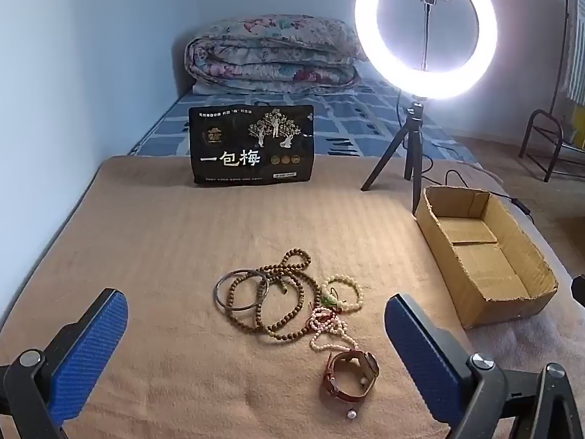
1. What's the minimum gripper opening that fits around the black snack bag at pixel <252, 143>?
roughly 0.152 m
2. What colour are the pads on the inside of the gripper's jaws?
Blue
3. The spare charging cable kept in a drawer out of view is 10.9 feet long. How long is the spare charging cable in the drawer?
The spare charging cable is 10.9 feet long.
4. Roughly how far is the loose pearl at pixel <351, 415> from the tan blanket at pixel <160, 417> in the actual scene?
My estimate is 0.193 m.
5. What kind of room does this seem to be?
It looks like a bedroom, with bedding in the background.
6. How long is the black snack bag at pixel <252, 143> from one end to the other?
It measures roughly 0.237 m.
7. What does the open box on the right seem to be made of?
Cardboard
